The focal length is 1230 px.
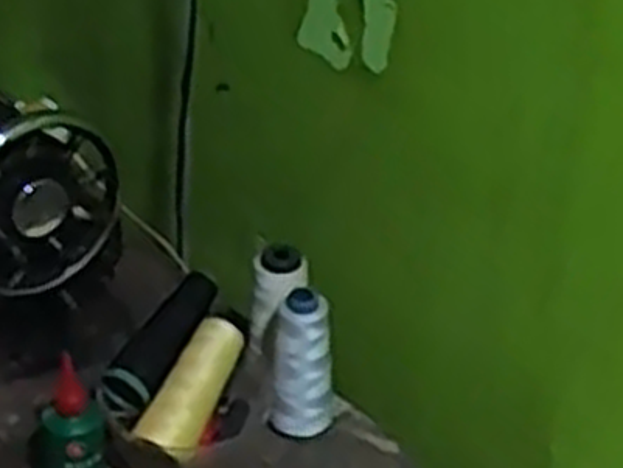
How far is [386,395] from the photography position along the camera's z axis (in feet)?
3.03

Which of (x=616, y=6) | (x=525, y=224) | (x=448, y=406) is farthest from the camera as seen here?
(x=448, y=406)

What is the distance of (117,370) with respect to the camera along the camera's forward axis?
846 mm

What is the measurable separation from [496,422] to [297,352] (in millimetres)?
144

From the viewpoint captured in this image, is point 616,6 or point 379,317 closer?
point 616,6

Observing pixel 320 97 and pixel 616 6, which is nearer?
pixel 616 6

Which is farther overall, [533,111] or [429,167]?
[429,167]

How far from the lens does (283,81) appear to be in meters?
0.95

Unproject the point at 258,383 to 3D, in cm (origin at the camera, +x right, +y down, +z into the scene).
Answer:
(-3.9, 11.0, 91.9)

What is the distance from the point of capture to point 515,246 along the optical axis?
81.8 centimetres

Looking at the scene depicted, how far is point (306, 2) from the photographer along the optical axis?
0.91 meters

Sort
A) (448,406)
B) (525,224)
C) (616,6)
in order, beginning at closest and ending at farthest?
(616,6) → (525,224) → (448,406)

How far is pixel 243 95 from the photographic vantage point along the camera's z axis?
3.284ft

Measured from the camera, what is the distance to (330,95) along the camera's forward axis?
91.7cm

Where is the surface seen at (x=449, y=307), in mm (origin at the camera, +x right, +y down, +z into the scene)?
(94, 50, 871)

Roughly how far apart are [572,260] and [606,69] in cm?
12.8

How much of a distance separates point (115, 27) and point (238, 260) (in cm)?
27.4

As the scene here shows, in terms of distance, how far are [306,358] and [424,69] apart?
218 millimetres

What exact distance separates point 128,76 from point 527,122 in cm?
48.8

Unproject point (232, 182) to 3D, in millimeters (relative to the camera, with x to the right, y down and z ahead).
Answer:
(-66, -42, 1023)

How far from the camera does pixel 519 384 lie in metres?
0.86

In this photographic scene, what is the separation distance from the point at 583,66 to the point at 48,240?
0.39 meters

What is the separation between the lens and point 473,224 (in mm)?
837
